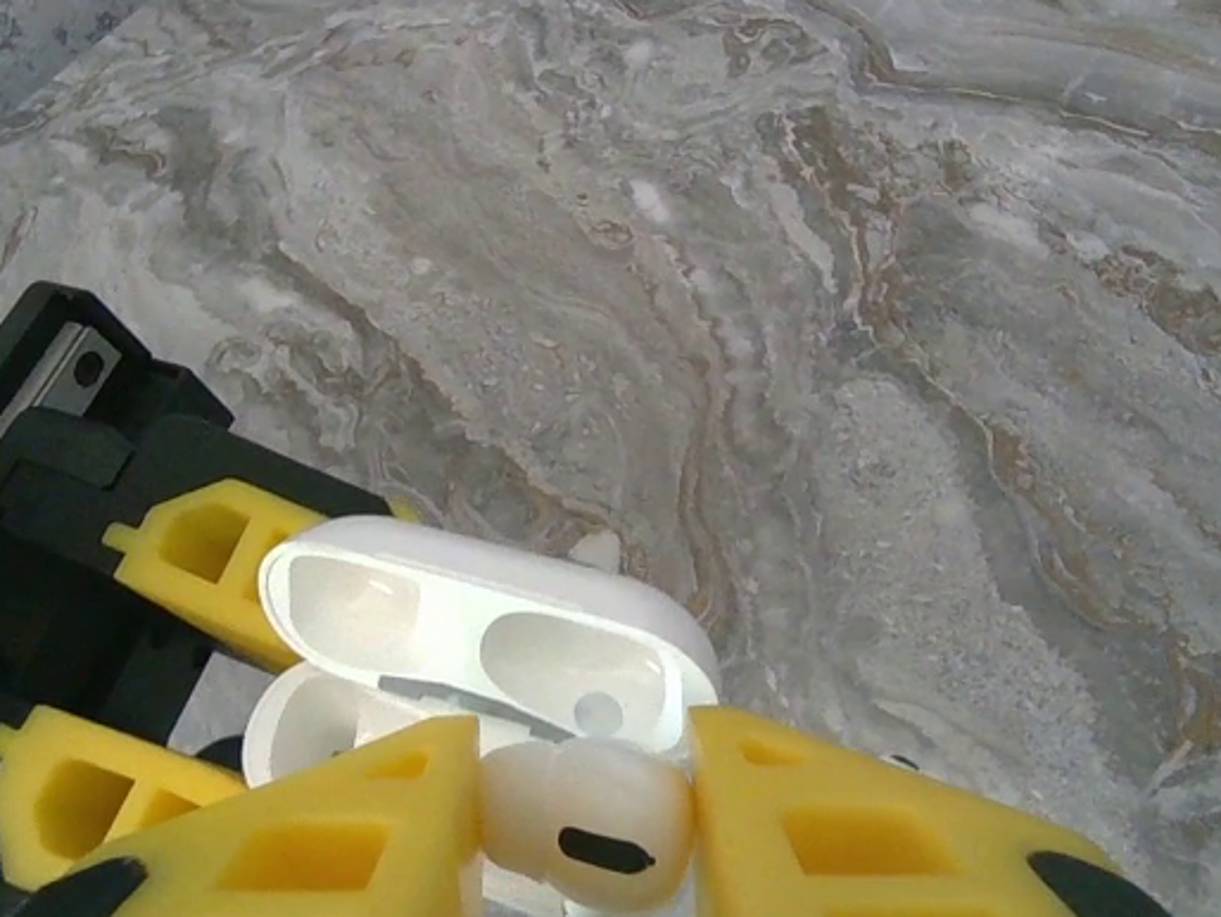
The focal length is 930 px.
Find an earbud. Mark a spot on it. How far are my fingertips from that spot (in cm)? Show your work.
Where the fingertips would meet: pixel (586, 758), depth ≈ 9.3 cm
Earbud: pixel (585, 816), depth ≈ 8.1 cm
Forward = object depth − fingertip depth = 8.1 − 9.3 = -1.2 cm
Right of the fingertips ≈ 0.0 cm
Down from the fingertips ≈ 0.1 cm
Total distance = √(forward² + right² + down²) = √((-1.2)² + 0.0² + 0.1²) = 1.2 cm
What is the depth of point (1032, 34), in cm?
44.6
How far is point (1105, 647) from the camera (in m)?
0.294
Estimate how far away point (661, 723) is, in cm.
10.7
